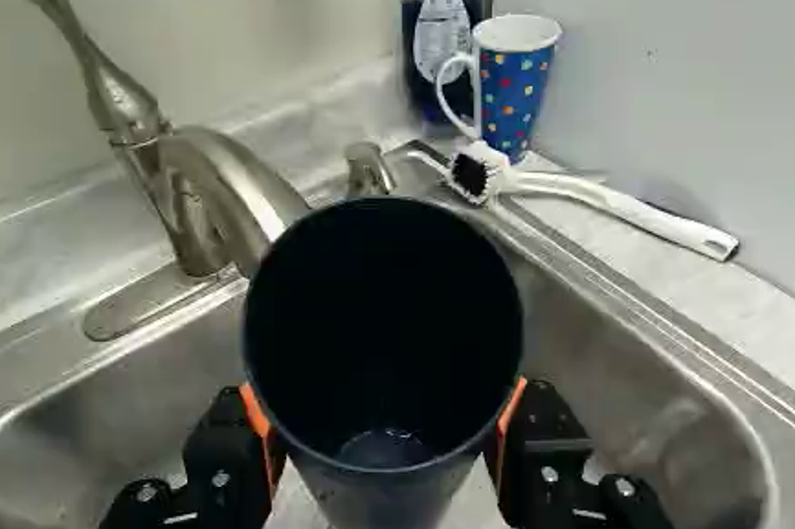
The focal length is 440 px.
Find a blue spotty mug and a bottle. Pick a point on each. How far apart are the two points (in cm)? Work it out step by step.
Blue spotty mug: at (513, 57), depth: about 43.0 cm
Bottle: at (443, 6), depth: about 46.3 cm
Gap across the image: about 9.6 cm
Depth gap = 46.3 - 43.0 = 3.3 cm
Total distance = sqrt(gap across the image^2 + depth gap^2) = sqrt(9.6^2 + 3.3^2) = 10.2 cm
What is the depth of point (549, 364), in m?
0.50
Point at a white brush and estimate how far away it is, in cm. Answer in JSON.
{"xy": [483, 175], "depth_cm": 46.6}
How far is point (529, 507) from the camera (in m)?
0.12
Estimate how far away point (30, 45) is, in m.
0.35
